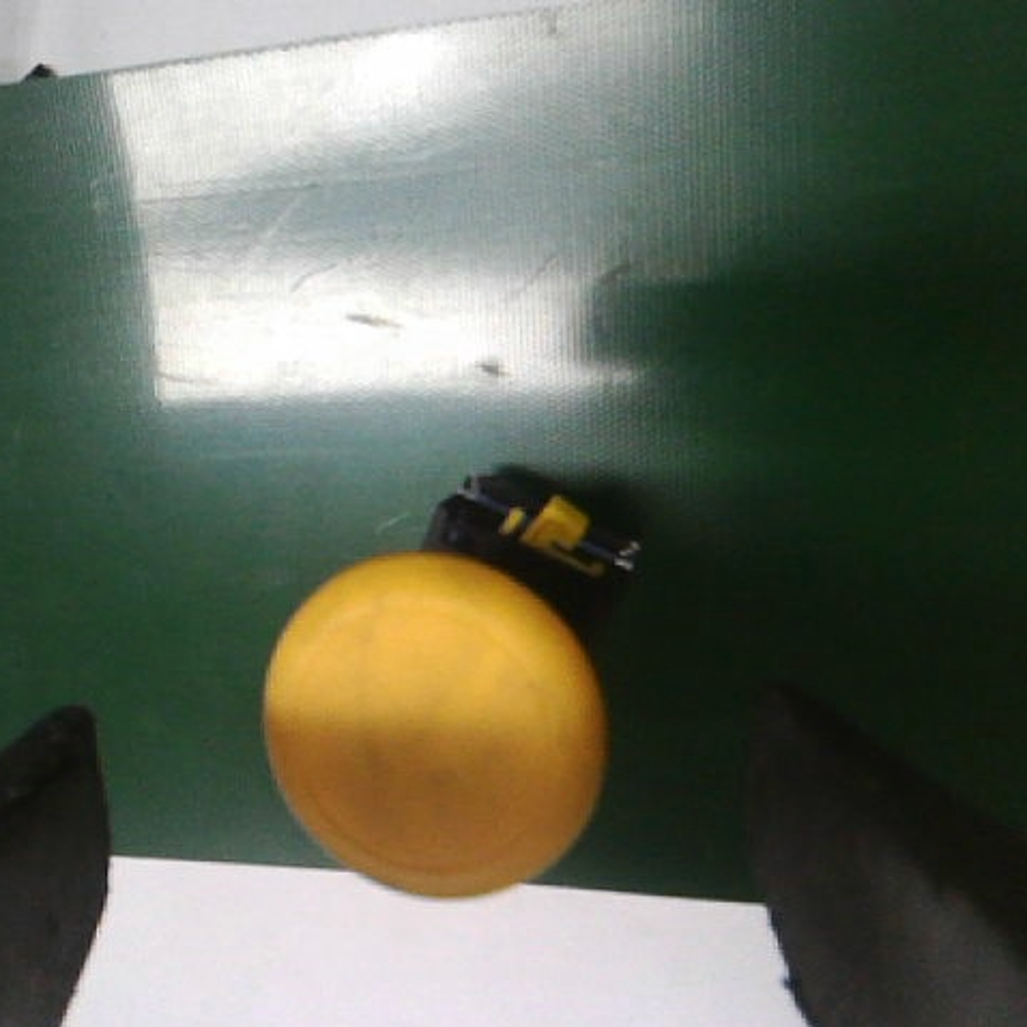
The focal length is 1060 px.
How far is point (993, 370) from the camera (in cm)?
15.9
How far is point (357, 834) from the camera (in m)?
0.120
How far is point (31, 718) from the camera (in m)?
0.212
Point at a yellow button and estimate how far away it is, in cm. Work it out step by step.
Pixel: (435, 710)
Opposite edges: (265, 724), (604, 724)
Apparent size = 604 - 265 = 339 px
Physical size: about 3.9 cm
Distance from the camera = focal length * physical size / apparent size = 1060 * 3.9 / 339 = 12.2 cm
